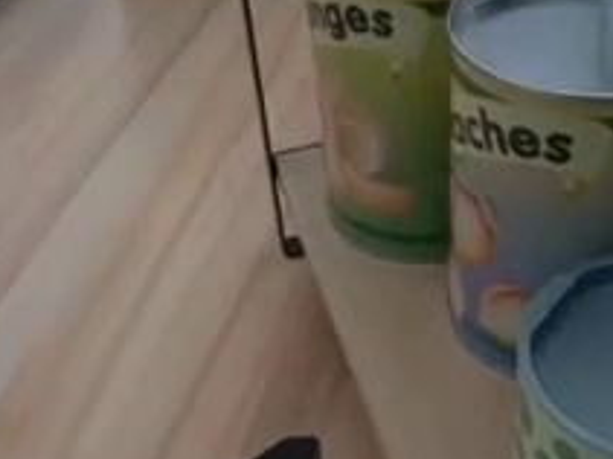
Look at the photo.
[request] Which is further off, point (489, 286) or point (100, 260)?
[reply] point (100, 260)
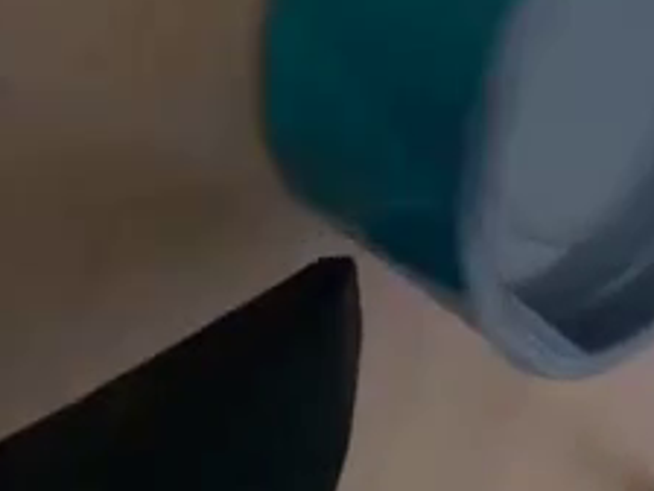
[request] Which is further off, point (340, 393) or point (591, 223)?
[reply] point (591, 223)
